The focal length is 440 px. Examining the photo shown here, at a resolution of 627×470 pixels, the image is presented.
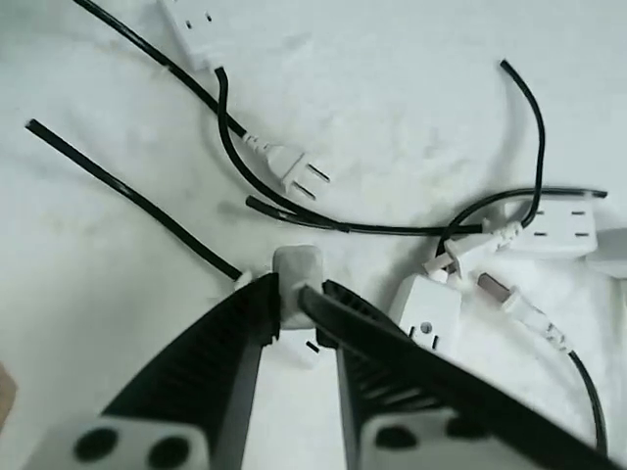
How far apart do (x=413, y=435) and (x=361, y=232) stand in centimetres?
16.5

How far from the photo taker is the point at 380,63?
0.879 ft

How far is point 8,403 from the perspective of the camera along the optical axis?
191 millimetres

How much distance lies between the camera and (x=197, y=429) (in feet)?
0.25

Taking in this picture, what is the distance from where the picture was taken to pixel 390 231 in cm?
23.5

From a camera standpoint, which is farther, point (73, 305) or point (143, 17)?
point (143, 17)

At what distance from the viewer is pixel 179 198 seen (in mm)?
229

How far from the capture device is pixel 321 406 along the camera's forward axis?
0.21 meters

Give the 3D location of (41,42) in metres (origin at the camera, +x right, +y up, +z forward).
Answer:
(-0.157, 0.107, 0.245)

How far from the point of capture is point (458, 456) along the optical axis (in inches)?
2.69

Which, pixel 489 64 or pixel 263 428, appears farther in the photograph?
pixel 489 64

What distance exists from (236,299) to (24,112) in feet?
0.63

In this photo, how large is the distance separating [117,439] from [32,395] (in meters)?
0.16

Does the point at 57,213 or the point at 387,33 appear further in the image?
the point at 387,33

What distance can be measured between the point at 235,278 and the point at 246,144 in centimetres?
7.5

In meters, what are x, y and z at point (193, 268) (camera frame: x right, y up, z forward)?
(-0.065, -0.017, 0.220)

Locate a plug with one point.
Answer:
(296, 267)

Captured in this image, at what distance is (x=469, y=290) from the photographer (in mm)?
233
